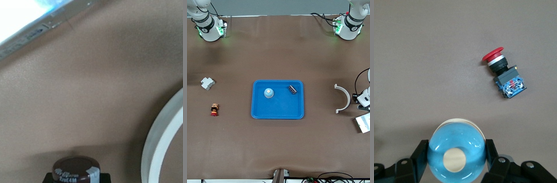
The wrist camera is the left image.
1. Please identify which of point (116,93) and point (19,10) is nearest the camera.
Looks like point (19,10).
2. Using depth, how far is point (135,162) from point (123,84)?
62 millimetres or so.
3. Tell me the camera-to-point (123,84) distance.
The depth is 158 millimetres.
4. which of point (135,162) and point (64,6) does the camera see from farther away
Point (135,162) is further away.
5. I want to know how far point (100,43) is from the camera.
153 millimetres, roughly.
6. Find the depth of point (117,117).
162 millimetres, roughly.
